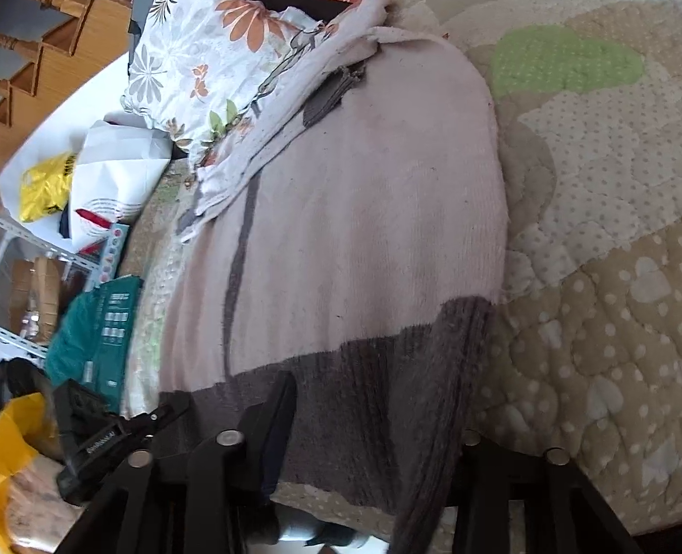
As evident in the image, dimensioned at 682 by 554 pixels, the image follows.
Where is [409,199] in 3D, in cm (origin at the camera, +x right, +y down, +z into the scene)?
(3.1, -3.5, 13.4)

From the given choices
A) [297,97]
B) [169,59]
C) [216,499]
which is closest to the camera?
[216,499]

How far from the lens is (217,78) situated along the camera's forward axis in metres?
0.48

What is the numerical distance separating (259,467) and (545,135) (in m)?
0.15

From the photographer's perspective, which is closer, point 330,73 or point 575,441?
point 575,441

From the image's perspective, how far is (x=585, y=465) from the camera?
0.06m

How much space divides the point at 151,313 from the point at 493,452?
627 millimetres

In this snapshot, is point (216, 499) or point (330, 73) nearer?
point (216, 499)

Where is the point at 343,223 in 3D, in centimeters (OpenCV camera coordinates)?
(0.1, -2.8, 16.1)

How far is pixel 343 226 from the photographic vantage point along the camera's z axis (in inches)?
6.29

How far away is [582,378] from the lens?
0.222 feet

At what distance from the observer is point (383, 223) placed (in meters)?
0.14

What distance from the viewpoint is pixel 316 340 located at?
0.15 meters

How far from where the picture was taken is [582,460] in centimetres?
5.8

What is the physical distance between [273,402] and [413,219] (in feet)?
0.30

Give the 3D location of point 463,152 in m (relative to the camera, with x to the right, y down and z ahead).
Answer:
(0.053, -0.055, 0.121)

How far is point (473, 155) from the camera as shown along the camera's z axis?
4.60 inches

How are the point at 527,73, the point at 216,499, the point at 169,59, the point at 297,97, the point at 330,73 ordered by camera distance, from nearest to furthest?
1. the point at 216,499
2. the point at 527,73
3. the point at 330,73
4. the point at 297,97
5. the point at 169,59

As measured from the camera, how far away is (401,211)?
0.444 feet

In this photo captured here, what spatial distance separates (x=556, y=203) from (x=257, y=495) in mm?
129

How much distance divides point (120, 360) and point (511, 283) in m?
0.75

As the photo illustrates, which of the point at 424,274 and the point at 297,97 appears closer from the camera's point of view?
the point at 424,274

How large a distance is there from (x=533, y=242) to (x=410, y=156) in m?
0.08
